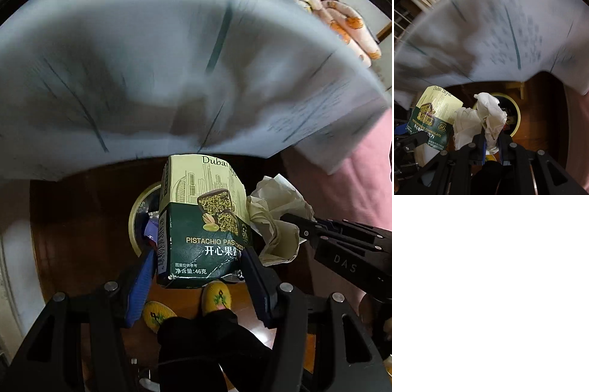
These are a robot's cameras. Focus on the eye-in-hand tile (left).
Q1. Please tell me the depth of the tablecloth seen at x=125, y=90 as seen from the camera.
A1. 10.5cm or so.

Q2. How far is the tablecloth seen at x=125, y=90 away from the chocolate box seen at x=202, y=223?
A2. It comes to 10.2cm.

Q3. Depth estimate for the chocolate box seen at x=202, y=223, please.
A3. 11.2cm.

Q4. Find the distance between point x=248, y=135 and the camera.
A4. That's 20.5cm.

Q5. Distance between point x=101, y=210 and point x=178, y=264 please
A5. The distance is about 60.5cm.

